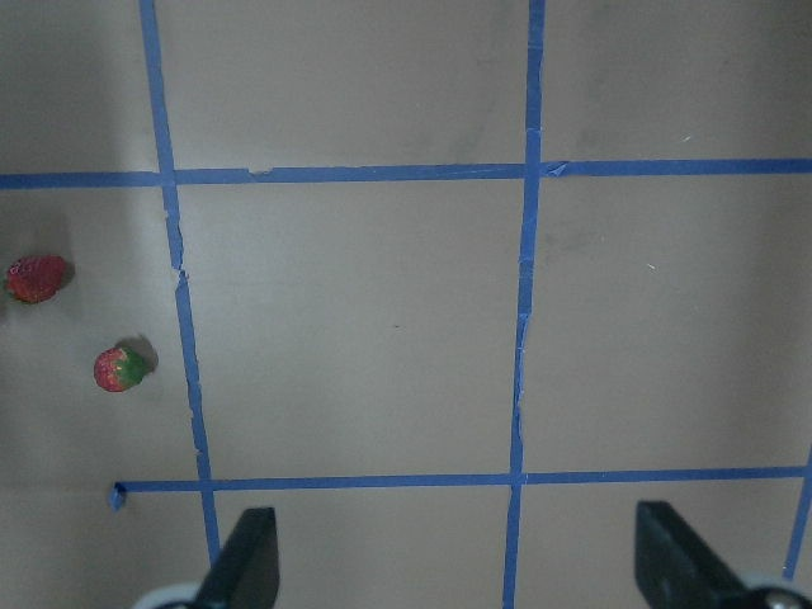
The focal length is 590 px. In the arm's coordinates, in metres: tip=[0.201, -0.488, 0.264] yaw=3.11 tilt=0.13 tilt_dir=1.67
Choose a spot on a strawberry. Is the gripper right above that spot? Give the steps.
Strawberry: pixel (34, 275)
Going straight down, the gripper lands at: (422, 302)
Error right in the picture ≈ -0.254 m
Error up in the picture ≈ 0.030 m
Picture right, in the arm's axes = (cos(yaw), sin(yaw)) = (cos(3.11), sin(3.11)) = (-1.000, 0.032)
Picture up, in the arm's axes = (-sin(yaw), cos(yaw)) = (-0.032, -1.000)
Move = error right * picture right + error up * picture up = -0.254 * (-1.000, 0.032) + 0.030 * (-0.032, -1.000) = (0.253, -0.038) m
Goal = tip + move = (0.201, -0.488) + (0.253, -0.038) = (0.454, -0.526) m
Distance to move = sqrt(0.253^2 + (-0.038)^2) = 0.256 m
Lined up (within 0.02 m)? 0.256 >= 0.02, so no
